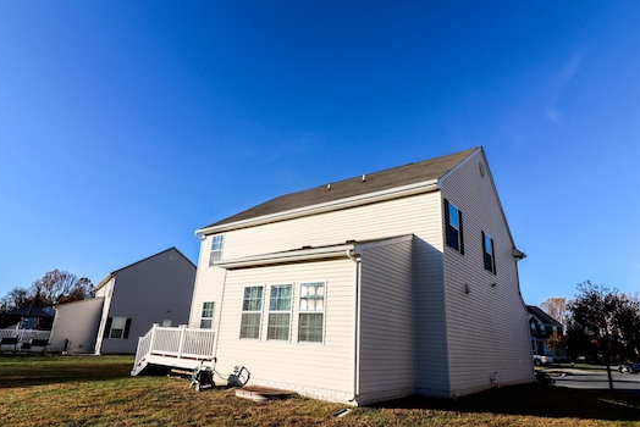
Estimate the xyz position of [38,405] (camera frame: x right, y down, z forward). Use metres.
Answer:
(-5.94, 4.07, 6.74)

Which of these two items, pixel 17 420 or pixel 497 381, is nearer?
pixel 17 420

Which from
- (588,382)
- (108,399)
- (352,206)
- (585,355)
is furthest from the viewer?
(588,382)

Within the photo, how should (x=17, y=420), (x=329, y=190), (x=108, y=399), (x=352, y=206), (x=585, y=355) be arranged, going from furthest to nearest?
1. (x=585, y=355)
2. (x=329, y=190)
3. (x=352, y=206)
4. (x=108, y=399)
5. (x=17, y=420)

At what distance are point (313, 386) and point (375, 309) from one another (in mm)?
2447

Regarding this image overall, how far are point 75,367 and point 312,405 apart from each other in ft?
42.1

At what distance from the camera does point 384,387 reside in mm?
8195

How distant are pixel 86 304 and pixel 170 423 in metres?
24.7

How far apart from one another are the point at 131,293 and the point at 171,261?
12.3ft

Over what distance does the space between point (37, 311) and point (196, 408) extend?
45416 millimetres

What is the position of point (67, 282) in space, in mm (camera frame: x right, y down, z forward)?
(-47261, 13095, 61169)

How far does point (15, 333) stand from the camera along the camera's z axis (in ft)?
70.8

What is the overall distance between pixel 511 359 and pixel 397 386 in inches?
346

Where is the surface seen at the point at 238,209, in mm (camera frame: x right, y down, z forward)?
(-4573, -182, 18768)

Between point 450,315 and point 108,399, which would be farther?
point 450,315

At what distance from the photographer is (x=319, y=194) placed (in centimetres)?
1561

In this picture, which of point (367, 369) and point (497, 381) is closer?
point (367, 369)

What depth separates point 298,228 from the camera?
13556 mm

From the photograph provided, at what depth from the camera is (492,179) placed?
51.3 feet

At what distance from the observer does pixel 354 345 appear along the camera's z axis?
7622mm

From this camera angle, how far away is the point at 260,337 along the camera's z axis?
9481 mm

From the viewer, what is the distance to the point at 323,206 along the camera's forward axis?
42.0 ft

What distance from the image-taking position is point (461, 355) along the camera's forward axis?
33.0 ft
